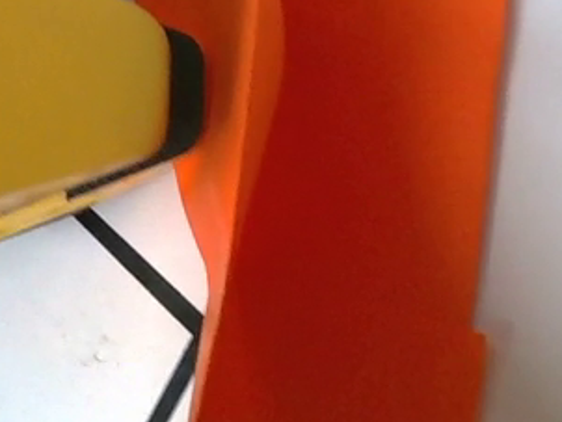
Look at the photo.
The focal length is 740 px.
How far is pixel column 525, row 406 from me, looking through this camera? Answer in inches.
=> It's 3.5 inches away.
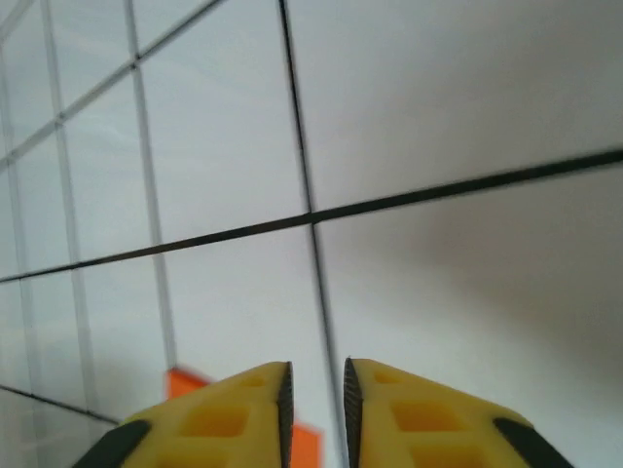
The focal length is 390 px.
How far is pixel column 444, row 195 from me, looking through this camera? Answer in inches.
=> It's 4.4 inches away.
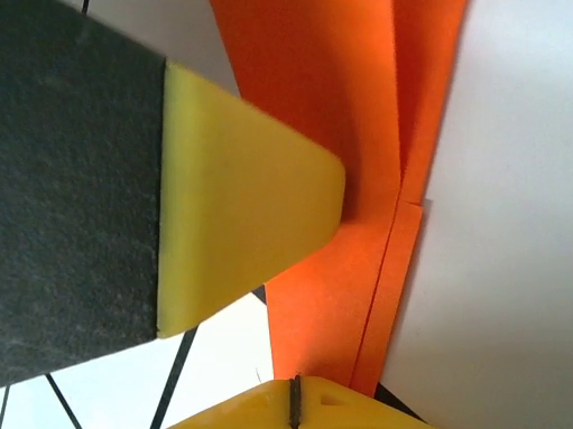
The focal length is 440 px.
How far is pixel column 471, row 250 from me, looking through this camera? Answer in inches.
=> It's 2.9 inches away.
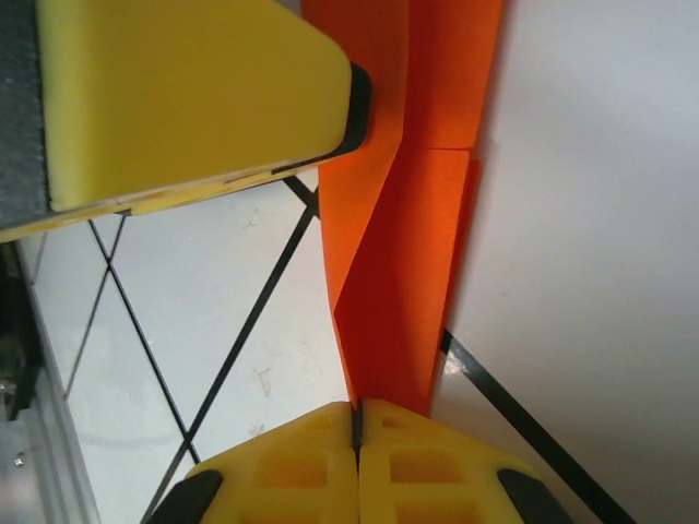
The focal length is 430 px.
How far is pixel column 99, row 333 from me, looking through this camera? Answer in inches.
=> It's 8.4 inches away.
